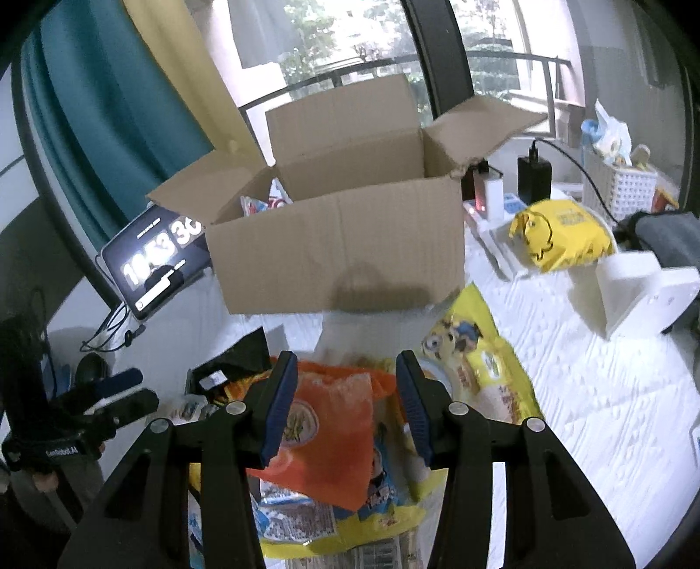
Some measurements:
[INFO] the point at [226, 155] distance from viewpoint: 401 mm
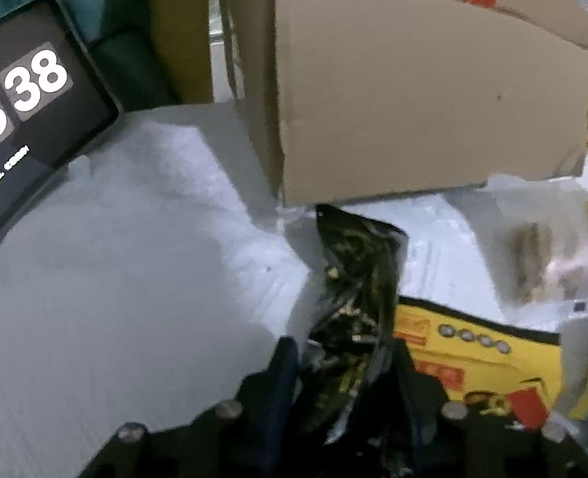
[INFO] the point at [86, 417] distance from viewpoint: 114 mm
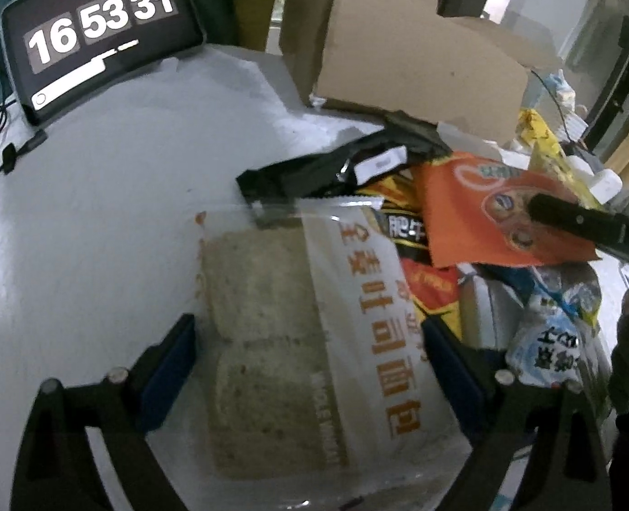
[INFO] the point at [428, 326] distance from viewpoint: 97 mm
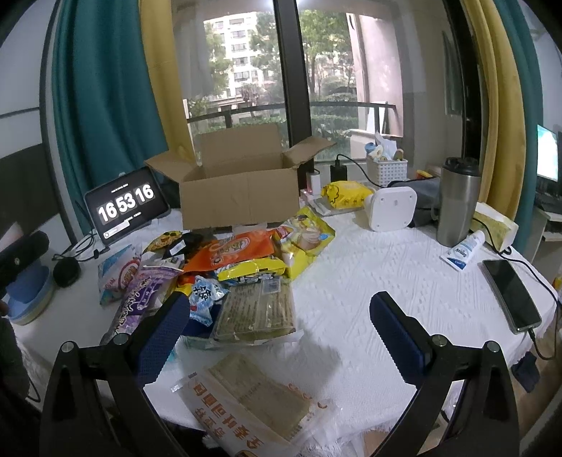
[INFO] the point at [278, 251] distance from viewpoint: 343 mm
